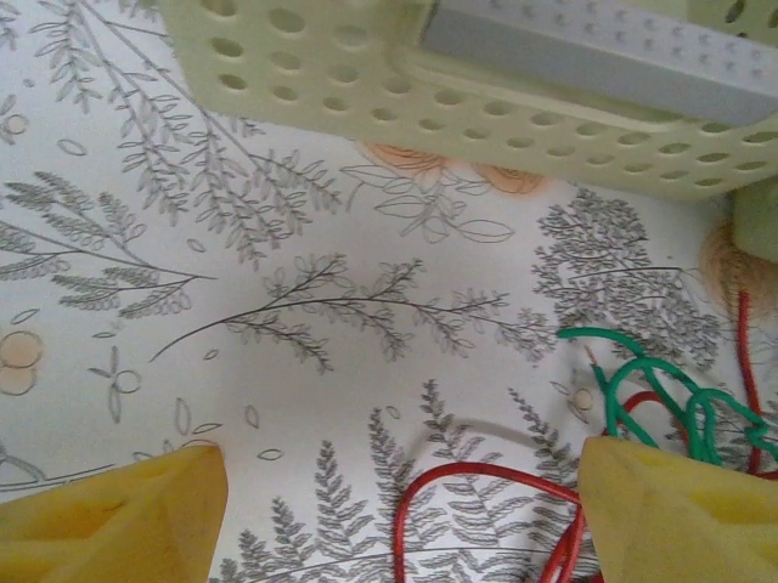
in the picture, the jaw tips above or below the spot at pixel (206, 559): above
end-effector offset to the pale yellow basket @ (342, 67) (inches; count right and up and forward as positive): -0.6, +2.8, +2.5
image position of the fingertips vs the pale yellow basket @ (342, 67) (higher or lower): lower
